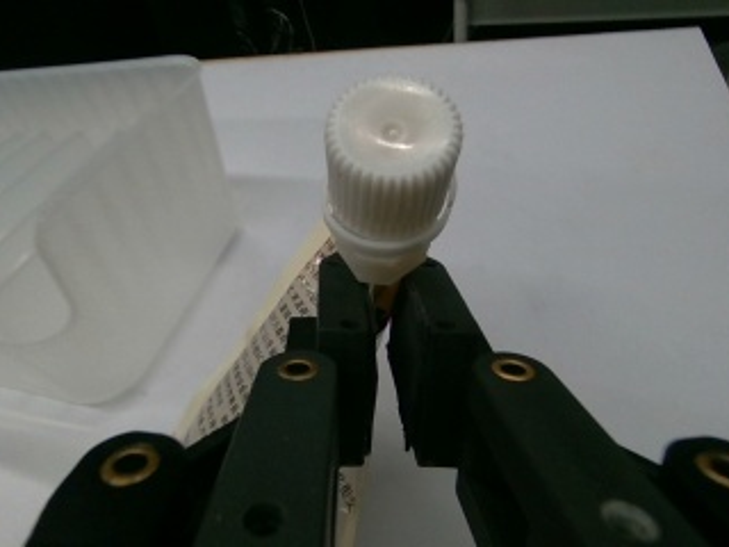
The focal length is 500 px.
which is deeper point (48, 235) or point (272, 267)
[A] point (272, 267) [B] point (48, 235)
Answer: [A]
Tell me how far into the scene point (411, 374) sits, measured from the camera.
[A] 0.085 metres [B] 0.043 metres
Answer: [A]
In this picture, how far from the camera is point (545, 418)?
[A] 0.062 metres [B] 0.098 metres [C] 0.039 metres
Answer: [A]
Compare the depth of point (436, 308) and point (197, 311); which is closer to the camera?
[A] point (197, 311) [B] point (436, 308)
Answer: [B]
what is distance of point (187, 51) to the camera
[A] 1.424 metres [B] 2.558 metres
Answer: [A]
